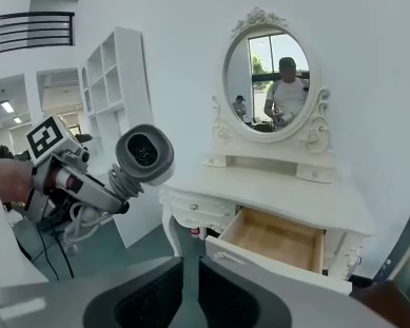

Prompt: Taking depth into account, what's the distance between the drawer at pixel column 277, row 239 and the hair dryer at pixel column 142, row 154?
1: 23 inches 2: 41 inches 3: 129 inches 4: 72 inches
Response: 1

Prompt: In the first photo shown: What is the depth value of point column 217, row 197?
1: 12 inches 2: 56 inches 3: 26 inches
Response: 3

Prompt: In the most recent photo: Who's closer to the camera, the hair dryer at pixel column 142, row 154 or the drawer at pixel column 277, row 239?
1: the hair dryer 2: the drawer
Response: 1

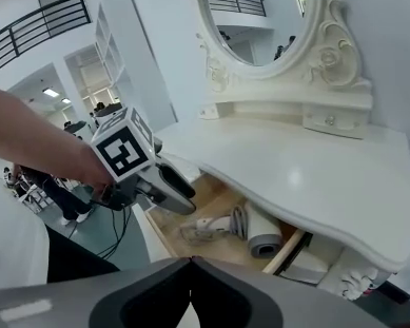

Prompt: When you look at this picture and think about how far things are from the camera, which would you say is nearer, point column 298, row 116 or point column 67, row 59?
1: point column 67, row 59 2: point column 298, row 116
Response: 2

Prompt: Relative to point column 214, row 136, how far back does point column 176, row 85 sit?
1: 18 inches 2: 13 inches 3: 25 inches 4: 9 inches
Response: 3

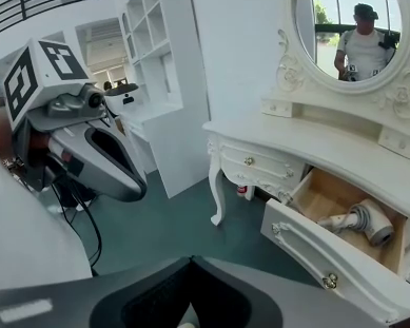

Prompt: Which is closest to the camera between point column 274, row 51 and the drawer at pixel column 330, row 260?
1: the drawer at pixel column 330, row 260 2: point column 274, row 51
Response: 1

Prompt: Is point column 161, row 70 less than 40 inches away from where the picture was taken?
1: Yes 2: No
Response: 2

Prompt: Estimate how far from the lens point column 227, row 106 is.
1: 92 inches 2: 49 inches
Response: 2

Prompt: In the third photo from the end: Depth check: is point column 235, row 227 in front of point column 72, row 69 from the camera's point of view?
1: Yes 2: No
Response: 1

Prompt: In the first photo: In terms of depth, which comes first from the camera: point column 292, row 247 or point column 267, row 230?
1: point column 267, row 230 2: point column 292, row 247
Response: 2

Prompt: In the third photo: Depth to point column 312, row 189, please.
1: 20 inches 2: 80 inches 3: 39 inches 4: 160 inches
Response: 1

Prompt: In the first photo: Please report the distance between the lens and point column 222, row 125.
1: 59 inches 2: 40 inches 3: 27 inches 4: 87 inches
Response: 2

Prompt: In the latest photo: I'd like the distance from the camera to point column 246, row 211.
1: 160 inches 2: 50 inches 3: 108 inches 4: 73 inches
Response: 2

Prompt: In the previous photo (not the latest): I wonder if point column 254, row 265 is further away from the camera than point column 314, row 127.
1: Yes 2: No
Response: 2

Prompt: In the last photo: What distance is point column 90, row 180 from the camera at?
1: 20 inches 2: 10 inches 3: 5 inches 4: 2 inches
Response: 3

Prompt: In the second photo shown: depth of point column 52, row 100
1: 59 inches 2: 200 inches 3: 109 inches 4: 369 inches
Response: 3

